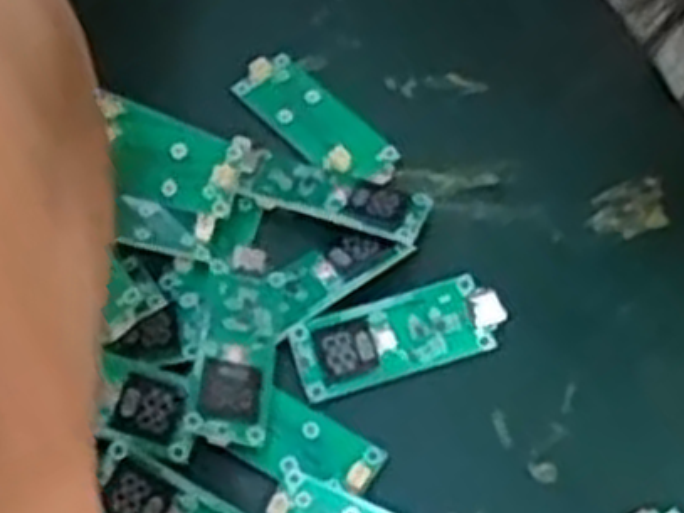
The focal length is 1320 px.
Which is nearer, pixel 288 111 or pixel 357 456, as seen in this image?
pixel 357 456

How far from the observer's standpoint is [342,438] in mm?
312

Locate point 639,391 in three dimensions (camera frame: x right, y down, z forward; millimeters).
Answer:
(71, 32, 325)

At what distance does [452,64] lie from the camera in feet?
1.218

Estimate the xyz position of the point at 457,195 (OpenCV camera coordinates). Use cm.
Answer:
(3.0, -1.6, 35.1)

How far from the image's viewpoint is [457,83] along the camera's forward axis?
1.209 ft

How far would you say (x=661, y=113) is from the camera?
361mm

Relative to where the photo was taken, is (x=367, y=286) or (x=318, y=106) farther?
(x=318, y=106)

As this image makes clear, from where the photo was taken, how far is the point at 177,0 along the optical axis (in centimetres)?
38.2

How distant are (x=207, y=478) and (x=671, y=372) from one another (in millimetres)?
115

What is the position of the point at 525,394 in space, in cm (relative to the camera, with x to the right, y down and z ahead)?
(4.4, 3.3, 32.4)

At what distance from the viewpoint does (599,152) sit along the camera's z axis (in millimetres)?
358

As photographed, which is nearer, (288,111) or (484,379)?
(484,379)

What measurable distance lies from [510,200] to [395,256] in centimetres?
3.9

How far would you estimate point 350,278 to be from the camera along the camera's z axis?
0.329 m

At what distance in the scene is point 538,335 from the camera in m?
0.330

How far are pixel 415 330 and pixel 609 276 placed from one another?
52 millimetres

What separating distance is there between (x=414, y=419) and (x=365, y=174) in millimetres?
68

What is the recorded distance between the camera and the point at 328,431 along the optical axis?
1.027 ft

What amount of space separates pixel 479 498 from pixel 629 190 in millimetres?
94
